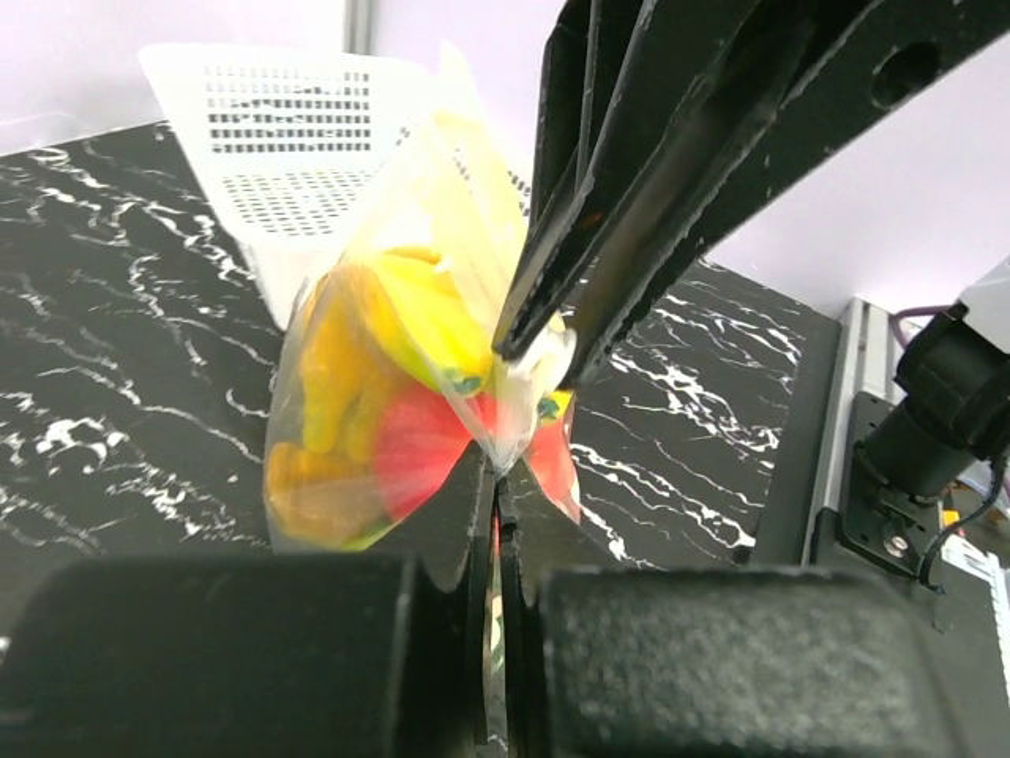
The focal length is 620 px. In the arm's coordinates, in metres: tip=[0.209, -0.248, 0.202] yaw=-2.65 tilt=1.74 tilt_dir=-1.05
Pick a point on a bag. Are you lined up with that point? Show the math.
Bag: at (390, 378)
Where the gripper would land, going straight down: (499, 464)
Offset right in the image ≈ -0.030 m
Offset up in the image ≈ 0.032 m
Image right, in the arm's axes = (cos(yaw), sin(yaw)) = (cos(-2.65), sin(-2.65)) = (-0.882, -0.472)
Image up, in the arm's axes = (-sin(yaw), cos(yaw)) = (0.472, -0.882)
Move = offset right · image right + offset up · image up = -0.030 · (-0.882, -0.472) + 0.032 · (0.472, -0.882) = (0.042, -0.014) m
New position = tip + move = (0.209, -0.248) + (0.042, -0.014) = (0.251, -0.262) m
Length of the move = √(0.042² + (-0.014)²) = 0.044 m
Lined up (within 0.02 m)? 0.044 ≥ 0.02, so no
